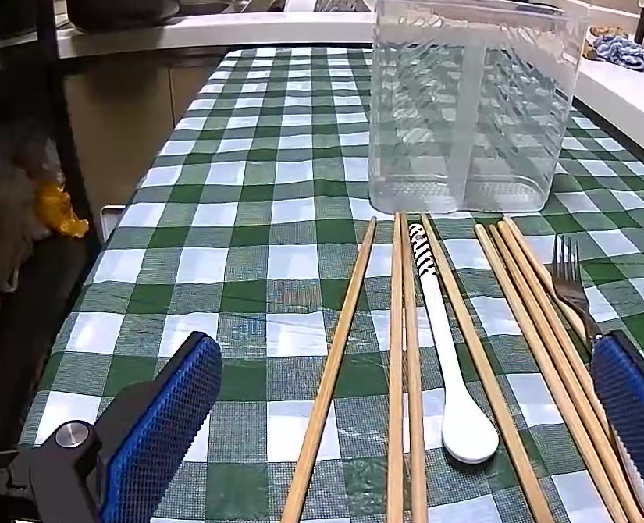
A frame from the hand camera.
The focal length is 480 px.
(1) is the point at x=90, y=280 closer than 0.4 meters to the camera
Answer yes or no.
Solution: yes
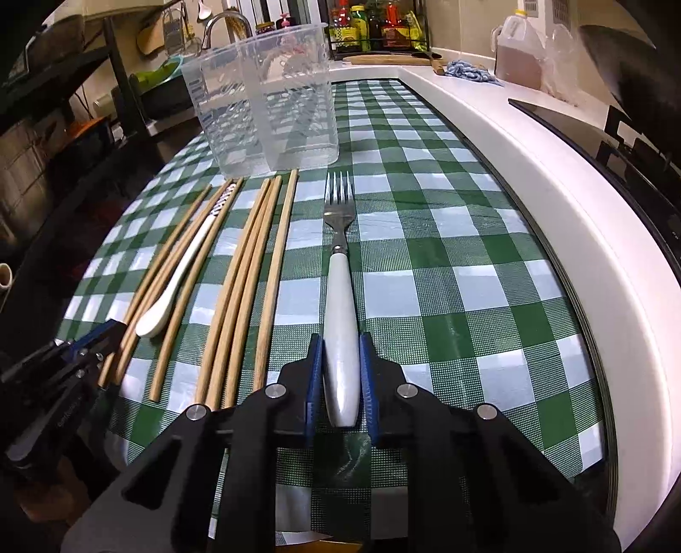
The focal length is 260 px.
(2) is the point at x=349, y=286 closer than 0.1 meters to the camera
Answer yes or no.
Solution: no
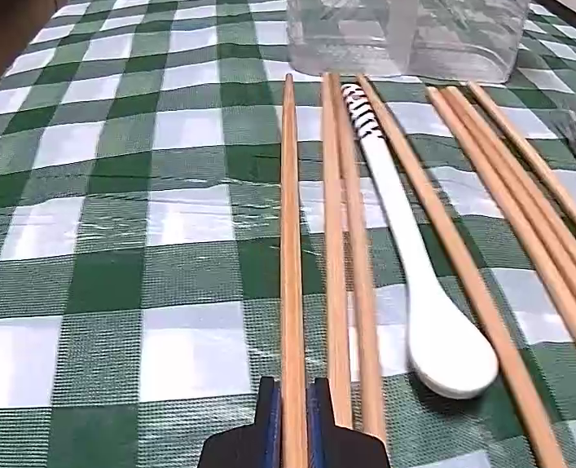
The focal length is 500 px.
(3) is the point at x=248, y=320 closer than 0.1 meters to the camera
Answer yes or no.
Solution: no
